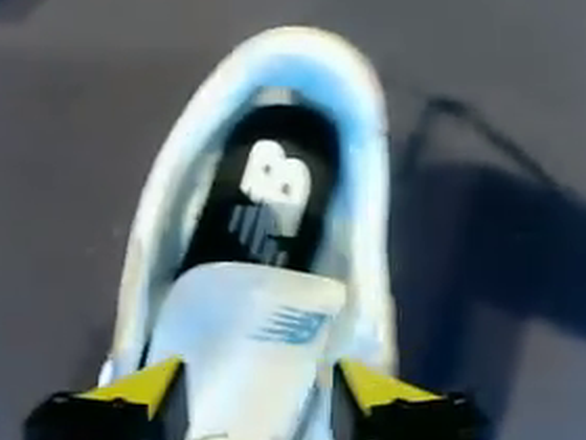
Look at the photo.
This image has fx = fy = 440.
What's the depth of the spot at pixel [564, 300] in this frame? Give it in centimetres.
about 27.0 cm
Give an estimate of the distance between the spot at pixel [327, 1] and the spot at pixel [564, 300]. Give it in centimetres.
about 26.1 cm
From where this photo was taken, how far away is the spot at pixel [352, 19]? Give it in centimetres.
about 25.4 cm
Between the spot at pixel [436, 325] and the spot at pixel [520, 371], what's the distance? Give it in centimetres.
about 8.1 cm
What distance is the spot at pixel [520, 371] from the camera at? Give it in centimetres.
about 26.1 cm
